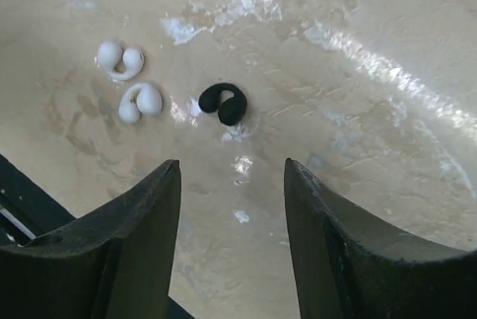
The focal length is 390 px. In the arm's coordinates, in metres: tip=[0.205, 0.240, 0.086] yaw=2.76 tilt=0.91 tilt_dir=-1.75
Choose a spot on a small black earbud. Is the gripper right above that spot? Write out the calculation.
Small black earbud: pixel (232, 110)
Where the gripper would land: (264, 153)
Error right in the picture ≈ -0.015 m
Error up in the picture ≈ 0.025 m
Picture right, in the arm's axes = (cos(yaw), sin(yaw)) = (cos(2.76), sin(2.76)) = (-0.928, 0.372)
Picture up, in the arm's axes = (-sin(yaw), cos(yaw)) = (-0.372, -0.928)
Move = error right * picture right + error up * picture up = -0.015 * (-0.928, 0.372) + 0.025 * (-0.372, -0.928) = (0.005, -0.029) m
New position = tip + move = (0.205, 0.240) + (0.005, -0.029) = (0.210, 0.211) m
Length of the move = sqrt(0.005^2 + (-0.029)^2) = 0.029 m
Lined up (within 0.02 m)? 0.029 >= 0.02, so no
